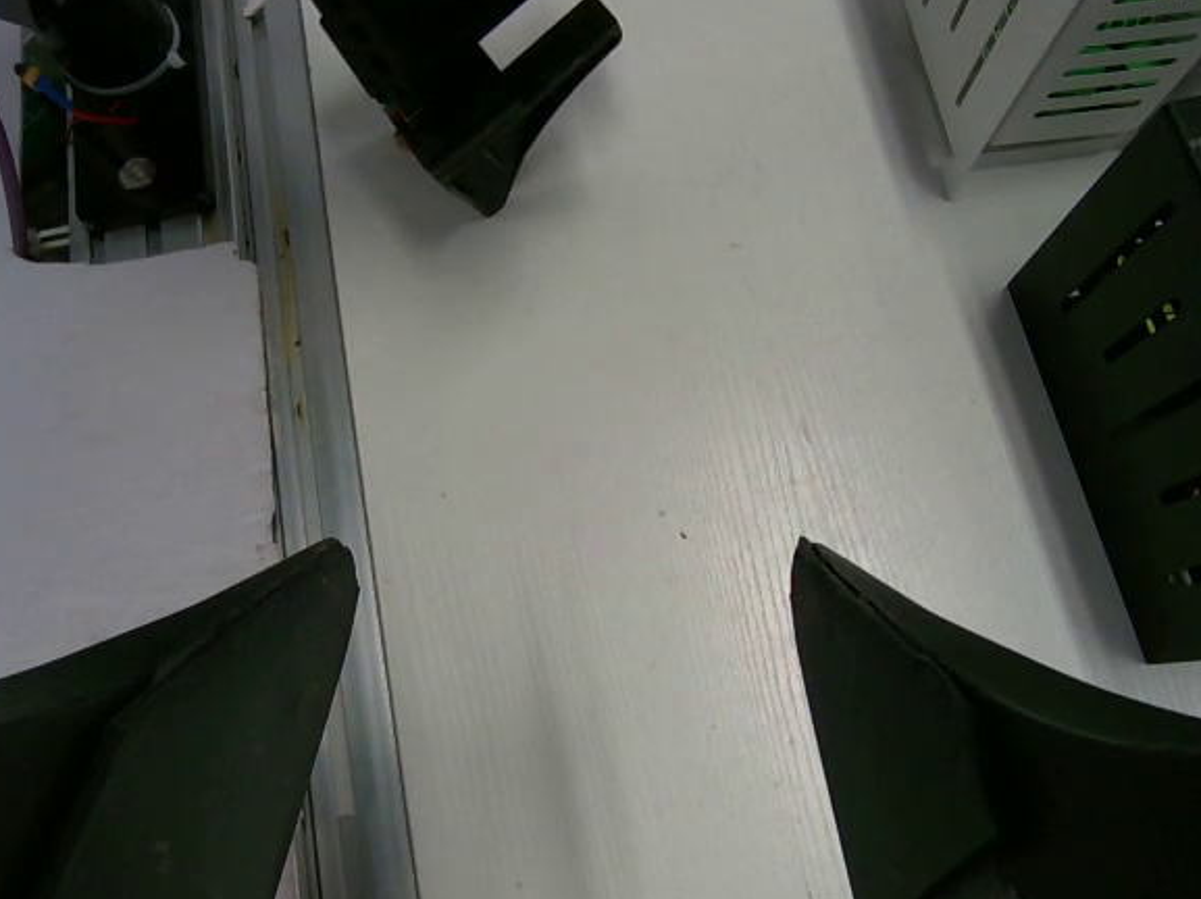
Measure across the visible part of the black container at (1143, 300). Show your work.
Real size ≈ 20.8 cm
Edges: (1140, 132), (1140, 639)
Size in pixels = 639 - 132 = 507 px
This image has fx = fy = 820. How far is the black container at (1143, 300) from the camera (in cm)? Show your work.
Depth = focal length · real size / size in pixels = 820 · 20.8 / 507 = 33.6 cm
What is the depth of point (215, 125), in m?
0.44
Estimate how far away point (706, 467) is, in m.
0.38
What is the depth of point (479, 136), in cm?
34.2
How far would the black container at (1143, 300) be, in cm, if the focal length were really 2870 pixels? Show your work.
Depth = focal length · real size / size in pixels = 2870 · 20.8 / 507 = 117.7 cm
